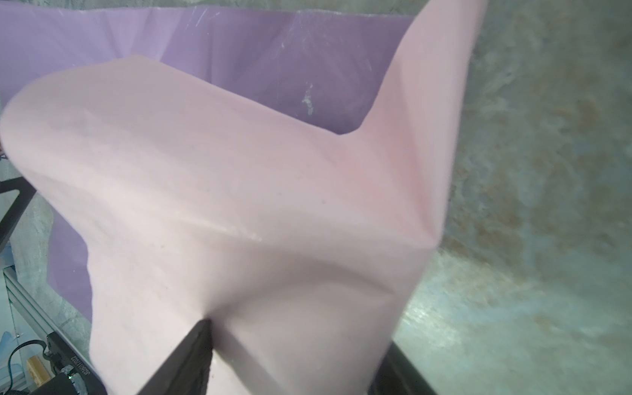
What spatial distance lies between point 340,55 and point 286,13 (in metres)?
0.04

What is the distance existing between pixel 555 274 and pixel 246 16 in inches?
7.15

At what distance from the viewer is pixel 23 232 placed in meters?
0.36

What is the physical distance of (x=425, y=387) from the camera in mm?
64

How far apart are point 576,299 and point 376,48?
12.3 centimetres

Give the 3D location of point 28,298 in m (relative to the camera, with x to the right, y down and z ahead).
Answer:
(-0.531, 0.175, 0.414)

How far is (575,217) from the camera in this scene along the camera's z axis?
105 mm

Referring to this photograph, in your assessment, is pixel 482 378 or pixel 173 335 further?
pixel 482 378

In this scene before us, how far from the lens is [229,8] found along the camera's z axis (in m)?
0.14

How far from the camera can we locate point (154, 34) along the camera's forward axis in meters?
0.16

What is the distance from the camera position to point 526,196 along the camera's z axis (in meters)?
0.11

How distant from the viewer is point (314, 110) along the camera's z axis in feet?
0.43

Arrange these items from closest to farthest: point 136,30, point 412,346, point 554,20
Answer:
point 554,20 → point 412,346 → point 136,30

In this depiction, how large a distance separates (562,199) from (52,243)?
505 mm

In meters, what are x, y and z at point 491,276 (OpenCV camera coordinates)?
(0.075, 0.031, 0.120)

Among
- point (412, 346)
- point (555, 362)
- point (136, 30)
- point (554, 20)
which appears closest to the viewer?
point (554, 20)

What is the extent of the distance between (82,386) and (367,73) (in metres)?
0.52

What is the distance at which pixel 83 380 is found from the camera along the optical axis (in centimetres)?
33.9

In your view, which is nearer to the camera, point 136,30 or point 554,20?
point 554,20

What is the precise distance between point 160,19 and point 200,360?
0.628ft

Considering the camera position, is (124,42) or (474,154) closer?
(474,154)

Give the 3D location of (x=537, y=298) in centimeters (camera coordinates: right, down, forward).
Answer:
(8.9, 3.8, 11.5)

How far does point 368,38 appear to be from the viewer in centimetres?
11.6
